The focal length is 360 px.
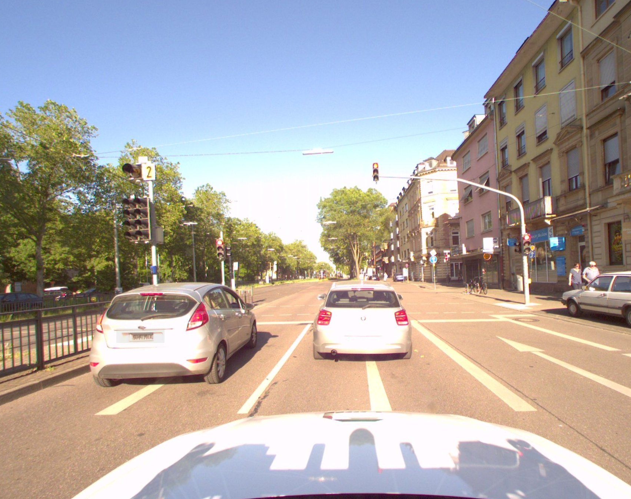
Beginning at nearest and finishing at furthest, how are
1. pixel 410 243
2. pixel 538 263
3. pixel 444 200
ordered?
1. pixel 538 263
2. pixel 444 200
3. pixel 410 243

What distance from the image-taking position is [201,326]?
4.94 metres

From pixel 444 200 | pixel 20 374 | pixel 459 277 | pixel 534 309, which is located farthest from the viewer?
pixel 444 200

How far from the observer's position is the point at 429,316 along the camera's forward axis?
12127 millimetres

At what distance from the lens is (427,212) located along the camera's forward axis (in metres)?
50.3

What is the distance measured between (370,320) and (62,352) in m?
6.19

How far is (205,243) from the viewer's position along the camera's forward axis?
66.4m

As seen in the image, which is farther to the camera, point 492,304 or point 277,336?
point 492,304

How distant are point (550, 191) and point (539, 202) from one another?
117 cm

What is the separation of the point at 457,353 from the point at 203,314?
455 centimetres

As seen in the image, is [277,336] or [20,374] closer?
[20,374]

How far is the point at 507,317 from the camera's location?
37.5 feet

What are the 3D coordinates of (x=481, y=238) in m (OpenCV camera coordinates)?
(14.15, -0.90, 29.47)

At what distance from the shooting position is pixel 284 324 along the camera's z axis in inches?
433

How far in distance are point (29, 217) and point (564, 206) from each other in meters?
44.4

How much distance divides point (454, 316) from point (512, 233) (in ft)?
49.4

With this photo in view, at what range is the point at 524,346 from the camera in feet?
22.6

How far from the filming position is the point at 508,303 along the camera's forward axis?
624 inches

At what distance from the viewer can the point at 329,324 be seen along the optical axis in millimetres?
5995

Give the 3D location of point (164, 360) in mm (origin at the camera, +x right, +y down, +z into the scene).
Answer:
(-1910, 1419, 4723)

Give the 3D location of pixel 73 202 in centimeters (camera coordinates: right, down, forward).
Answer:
(-2380, -443, 3857)

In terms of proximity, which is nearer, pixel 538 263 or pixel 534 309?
pixel 534 309

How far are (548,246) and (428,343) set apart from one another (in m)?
16.6
